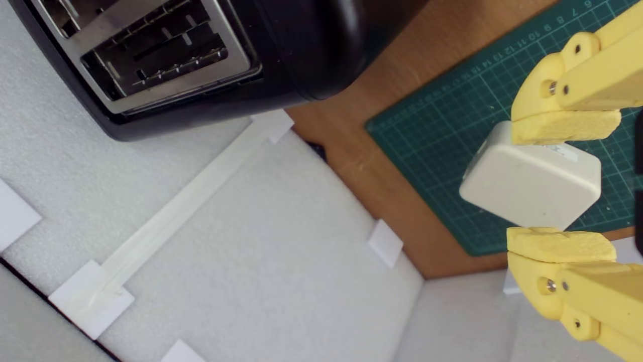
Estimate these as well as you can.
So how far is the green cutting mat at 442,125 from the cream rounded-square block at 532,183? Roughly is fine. 15 cm.
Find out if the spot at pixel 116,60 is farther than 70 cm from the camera No.
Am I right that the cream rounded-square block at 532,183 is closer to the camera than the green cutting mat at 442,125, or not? Yes.
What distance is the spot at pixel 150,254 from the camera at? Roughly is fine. 46 cm.
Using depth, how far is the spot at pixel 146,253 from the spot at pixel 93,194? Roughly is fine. 9 cm.
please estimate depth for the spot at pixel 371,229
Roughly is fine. 75 cm.
